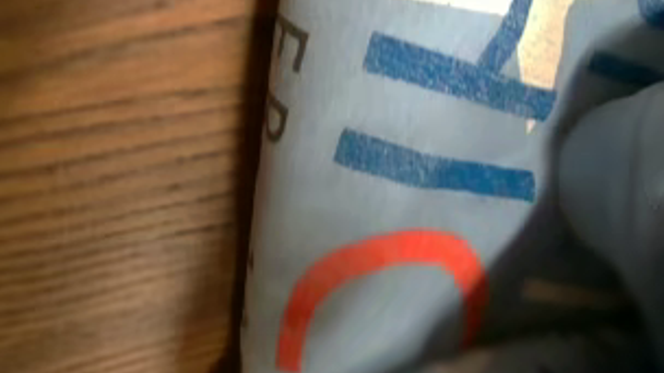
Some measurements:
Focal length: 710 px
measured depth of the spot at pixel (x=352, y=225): 15.9cm
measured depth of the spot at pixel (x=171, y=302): 18.2cm
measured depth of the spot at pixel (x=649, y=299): 17.2cm
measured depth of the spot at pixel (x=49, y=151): 15.5cm
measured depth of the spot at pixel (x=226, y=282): 18.4cm
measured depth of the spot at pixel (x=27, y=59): 14.6cm
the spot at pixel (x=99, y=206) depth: 16.5cm
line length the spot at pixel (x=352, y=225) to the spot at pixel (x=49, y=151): 6.9cm
